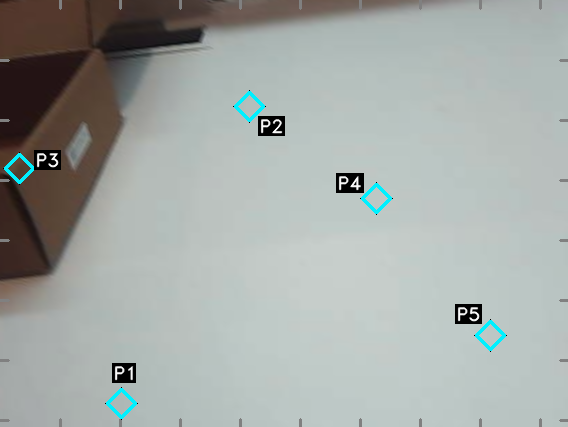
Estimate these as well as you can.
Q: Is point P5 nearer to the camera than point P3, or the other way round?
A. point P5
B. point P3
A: A
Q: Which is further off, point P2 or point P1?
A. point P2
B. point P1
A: A
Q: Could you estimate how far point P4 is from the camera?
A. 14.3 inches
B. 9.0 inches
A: A
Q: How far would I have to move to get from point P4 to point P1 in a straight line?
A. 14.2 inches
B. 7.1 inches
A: B
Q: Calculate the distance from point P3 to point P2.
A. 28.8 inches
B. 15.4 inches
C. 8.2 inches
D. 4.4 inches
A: C
